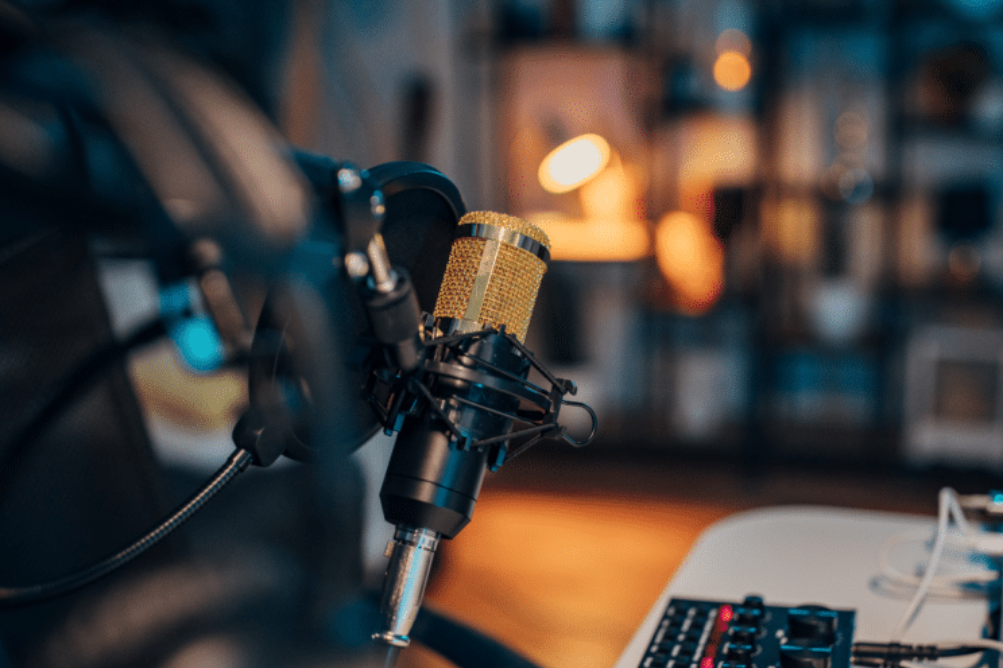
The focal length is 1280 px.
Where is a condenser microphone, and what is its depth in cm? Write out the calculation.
Location: (463, 399)
Edge pixels: (392, 644), (517, 221)
Size in pixels = sqrt((517 - 392)^2 + (644 - 221)^2) = 441 px
Physical size: about 18.9 cm
Depth = focal length * physical size / size in pixels = 1280 * 18.9 / 441 = 54.9 cm
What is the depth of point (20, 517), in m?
0.80
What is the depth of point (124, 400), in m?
0.89
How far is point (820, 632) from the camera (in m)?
0.64
